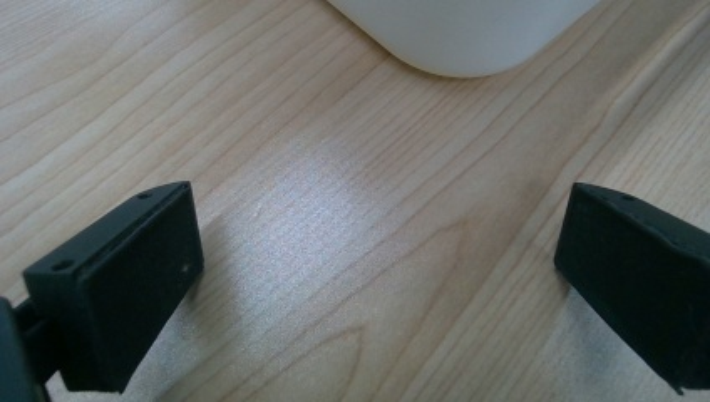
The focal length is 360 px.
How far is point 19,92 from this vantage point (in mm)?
128

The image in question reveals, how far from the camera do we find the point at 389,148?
120 mm

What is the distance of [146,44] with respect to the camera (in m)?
0.14

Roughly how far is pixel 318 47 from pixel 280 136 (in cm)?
4.0

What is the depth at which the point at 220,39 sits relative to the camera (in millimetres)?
137

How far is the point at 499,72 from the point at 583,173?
1.81 inches

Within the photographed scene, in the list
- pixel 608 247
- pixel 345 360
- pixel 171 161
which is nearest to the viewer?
pixel 608 247

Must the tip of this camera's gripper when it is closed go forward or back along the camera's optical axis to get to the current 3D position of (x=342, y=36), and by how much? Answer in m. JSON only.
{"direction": "forward", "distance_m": 0.026}

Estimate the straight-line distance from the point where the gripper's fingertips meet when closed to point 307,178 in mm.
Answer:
27

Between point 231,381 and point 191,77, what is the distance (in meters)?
0.10

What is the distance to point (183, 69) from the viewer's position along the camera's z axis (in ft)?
0.43

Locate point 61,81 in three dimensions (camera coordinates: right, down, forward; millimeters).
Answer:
(-106, -43, 130)

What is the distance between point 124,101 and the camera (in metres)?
0.13

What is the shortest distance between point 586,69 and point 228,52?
0.435 ft

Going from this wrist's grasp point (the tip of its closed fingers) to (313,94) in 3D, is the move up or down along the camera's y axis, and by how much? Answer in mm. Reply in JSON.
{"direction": "up", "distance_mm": 40}

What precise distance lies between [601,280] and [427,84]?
3.28 inches

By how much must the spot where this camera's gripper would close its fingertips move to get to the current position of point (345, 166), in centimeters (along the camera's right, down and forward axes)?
(-1.3, -1.3, 0.6)

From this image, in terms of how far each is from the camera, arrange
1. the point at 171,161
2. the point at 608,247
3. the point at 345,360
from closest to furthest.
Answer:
the point at 608,247 < the point at 345,360 < the point at 171,161

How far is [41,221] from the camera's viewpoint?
11.0cm

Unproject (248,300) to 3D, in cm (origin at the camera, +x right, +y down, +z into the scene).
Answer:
(-3.0, 2.8, 10.2)

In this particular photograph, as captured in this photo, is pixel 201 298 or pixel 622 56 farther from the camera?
pixel 622 56

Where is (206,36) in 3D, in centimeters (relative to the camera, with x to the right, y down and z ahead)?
(-5.7, -6.3, 13.8)

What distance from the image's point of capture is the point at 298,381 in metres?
0.09

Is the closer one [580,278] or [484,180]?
[580,278]

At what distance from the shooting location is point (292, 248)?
0.11 meters

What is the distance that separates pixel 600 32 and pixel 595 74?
0.02m

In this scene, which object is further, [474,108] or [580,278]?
[474,108]
